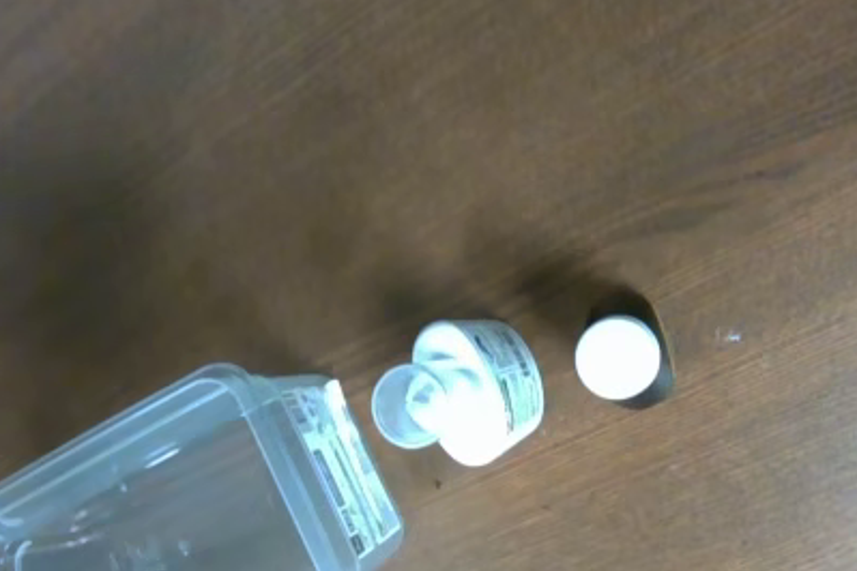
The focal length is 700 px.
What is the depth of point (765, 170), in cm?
33.8
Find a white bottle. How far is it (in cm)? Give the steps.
Position in the image: (462, 400)
Endpoints: (457, 323), (457, 460)
Size in pixels = 460 - 323 = 137 px
Actual size ≈ 5.6 cm
Distance = focal length × actual size / size in pixels = 700 × 5.6 / 137 = 28.6 cm
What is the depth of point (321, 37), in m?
0.39
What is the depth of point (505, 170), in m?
0.37
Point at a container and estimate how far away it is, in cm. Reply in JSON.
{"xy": [213, 490], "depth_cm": 43.0}
